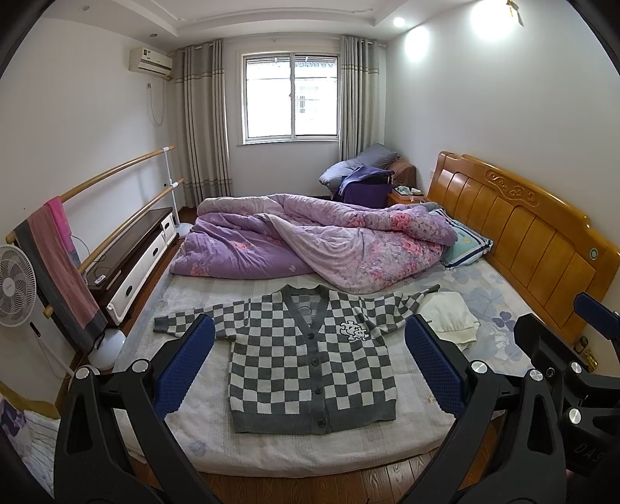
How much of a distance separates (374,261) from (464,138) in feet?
4.892

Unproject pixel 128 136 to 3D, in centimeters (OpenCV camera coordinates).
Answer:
(-202.6, -125.8, 181.7)

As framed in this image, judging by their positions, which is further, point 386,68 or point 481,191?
point 386,68

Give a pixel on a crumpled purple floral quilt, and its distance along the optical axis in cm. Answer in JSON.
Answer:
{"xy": [310, 244], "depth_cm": 124.6}

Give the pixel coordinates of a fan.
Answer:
(15,287)

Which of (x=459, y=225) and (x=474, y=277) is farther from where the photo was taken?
(x=459, y=225)

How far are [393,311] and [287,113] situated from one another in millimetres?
3220

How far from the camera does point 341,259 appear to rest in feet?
3.997

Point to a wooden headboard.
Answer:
(523,237)

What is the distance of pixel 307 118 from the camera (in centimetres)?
318.5

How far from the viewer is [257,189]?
3.457 meters

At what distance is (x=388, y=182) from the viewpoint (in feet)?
8.276

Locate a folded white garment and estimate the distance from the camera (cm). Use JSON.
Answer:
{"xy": [451, 318], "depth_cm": 84.4}

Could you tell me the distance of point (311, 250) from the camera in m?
1.238

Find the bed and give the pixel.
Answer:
[271, 454]

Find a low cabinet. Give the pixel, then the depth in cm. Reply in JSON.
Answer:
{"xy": [135, 256], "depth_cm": 169.1}

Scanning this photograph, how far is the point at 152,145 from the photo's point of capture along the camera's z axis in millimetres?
2374

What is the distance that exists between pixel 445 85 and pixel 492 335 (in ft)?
7.212

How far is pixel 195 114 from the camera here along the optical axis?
2698 millimetres

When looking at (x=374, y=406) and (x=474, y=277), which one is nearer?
(x=374, y=406)

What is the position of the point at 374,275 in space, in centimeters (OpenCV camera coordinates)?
(30.9, 12.8, 113.4)

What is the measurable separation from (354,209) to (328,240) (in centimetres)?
39.8

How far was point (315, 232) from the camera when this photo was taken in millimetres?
1349
